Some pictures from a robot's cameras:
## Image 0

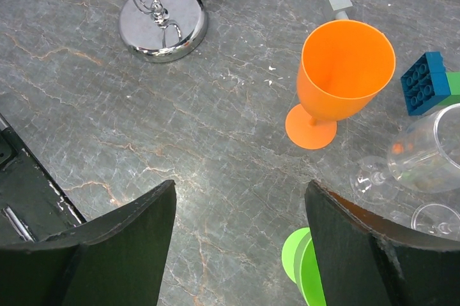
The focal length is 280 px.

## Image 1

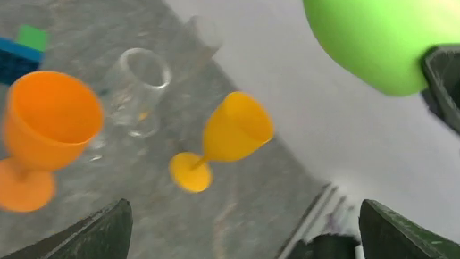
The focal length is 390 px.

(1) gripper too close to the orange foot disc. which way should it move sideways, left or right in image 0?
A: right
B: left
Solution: B
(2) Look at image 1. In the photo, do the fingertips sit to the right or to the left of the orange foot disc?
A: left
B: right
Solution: B
